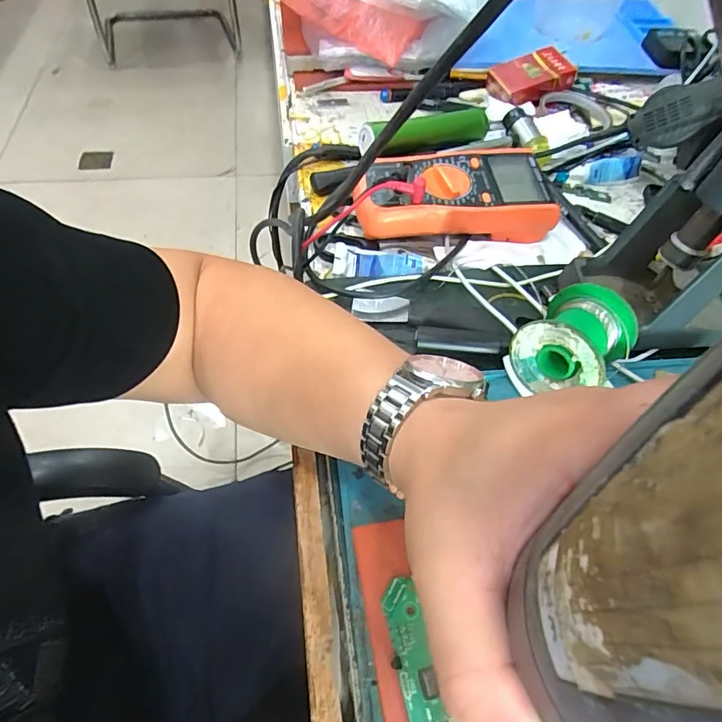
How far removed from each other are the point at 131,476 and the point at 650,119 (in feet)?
2.00

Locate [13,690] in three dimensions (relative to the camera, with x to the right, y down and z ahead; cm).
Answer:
(-16.9, 16.0, 24.0)

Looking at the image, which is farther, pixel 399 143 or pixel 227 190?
pixel 227 190

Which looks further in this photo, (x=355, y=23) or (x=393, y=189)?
(x=355, y=23)

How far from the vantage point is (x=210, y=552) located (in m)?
0.44

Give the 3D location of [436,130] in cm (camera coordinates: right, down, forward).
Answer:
(8.3, -25.1, 53.9)

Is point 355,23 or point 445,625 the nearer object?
point 445,625

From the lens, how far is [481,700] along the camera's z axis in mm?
125

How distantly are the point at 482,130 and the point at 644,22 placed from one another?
1.386 feet

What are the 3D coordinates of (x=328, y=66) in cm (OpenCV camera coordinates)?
(-4.1, -37.7, 63.5)

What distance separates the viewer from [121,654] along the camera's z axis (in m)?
0.39

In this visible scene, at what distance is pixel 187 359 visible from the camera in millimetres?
340

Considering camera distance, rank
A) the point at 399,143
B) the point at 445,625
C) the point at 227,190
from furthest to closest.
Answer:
the point at 227,190, the point at 399,143, the point at 445,625

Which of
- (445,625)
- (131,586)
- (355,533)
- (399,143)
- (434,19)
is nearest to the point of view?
(445,625)

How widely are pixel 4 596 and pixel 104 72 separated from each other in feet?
8.61

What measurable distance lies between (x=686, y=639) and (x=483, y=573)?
87 mm

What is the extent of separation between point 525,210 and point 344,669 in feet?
1.26

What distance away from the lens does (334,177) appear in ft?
1.60

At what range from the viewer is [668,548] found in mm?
64

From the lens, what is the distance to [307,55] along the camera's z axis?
0.64 metres

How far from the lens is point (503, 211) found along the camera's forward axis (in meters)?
0.44

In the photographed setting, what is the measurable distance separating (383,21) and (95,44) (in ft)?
7.63

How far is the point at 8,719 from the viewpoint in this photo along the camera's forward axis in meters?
0.23
